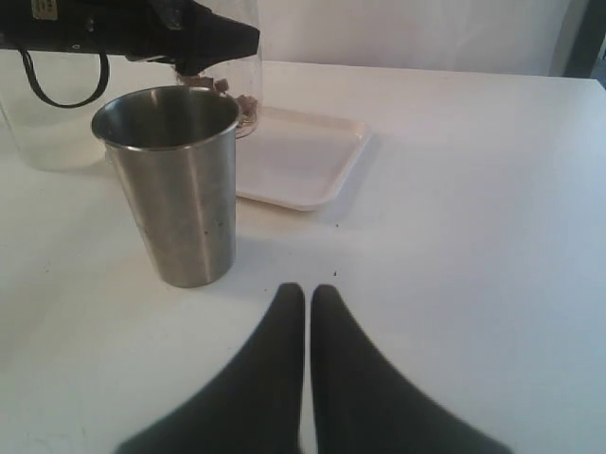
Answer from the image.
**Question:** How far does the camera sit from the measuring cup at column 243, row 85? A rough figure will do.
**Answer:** 16 inches

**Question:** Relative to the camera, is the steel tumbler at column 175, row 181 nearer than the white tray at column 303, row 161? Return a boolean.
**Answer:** True

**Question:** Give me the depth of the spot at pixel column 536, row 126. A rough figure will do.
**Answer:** 21 inches

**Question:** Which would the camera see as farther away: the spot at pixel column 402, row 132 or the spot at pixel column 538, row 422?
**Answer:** The spot at pixel column 402, row 132

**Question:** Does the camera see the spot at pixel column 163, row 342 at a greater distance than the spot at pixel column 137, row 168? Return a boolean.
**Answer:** True

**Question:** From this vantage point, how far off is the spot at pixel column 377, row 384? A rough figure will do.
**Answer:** 3 inches

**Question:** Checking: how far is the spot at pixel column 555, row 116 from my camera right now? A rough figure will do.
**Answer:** 22 inches

